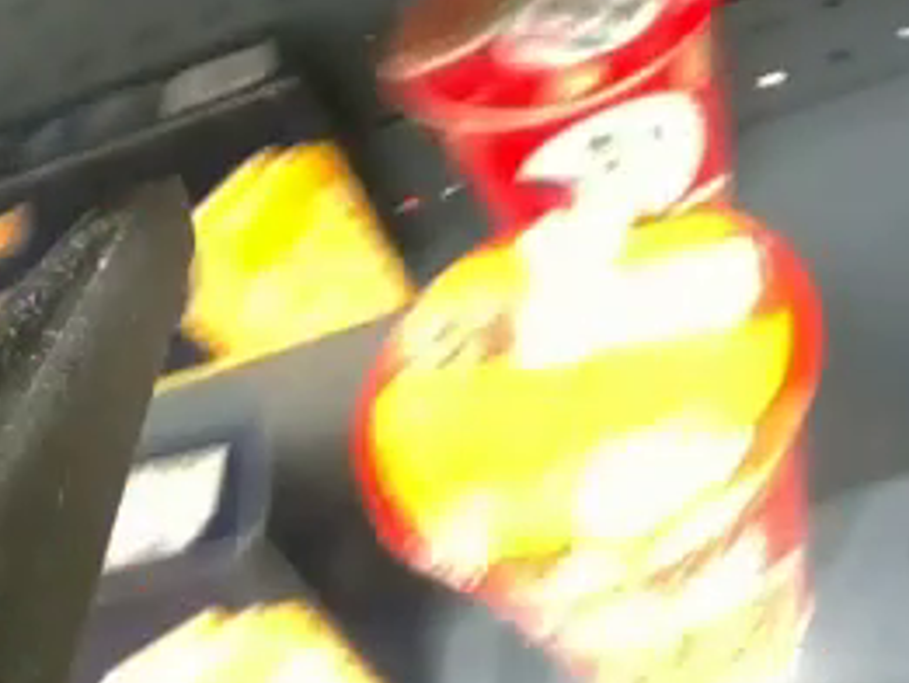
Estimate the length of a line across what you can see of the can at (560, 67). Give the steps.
Actual size ~ 8.8 cm
Edge pixels: (389, 87), (711, 51)
Size in the image = sqrt((711 - 389)**2 + (87 - 51)**2) = 324 px
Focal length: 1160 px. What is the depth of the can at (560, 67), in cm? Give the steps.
Depth = focal length * actual size / size in the image = 1160 * 8.8 / 324 = 31.5 cm
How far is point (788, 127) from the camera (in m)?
0.420
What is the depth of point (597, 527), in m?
0.201
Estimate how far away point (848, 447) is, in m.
0.321
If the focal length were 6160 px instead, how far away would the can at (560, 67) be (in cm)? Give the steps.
Depth = focal length * actual size / size in the image = 6160 * 8.8 / 324 = 167.3 cm
